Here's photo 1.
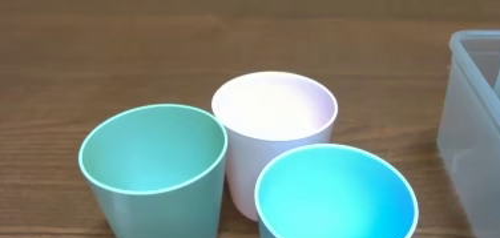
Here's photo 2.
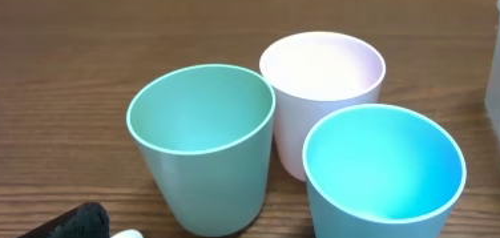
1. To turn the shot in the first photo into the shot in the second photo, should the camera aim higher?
No.
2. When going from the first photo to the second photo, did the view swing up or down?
Down.
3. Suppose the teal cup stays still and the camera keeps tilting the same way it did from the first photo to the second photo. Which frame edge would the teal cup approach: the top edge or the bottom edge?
The top edge.
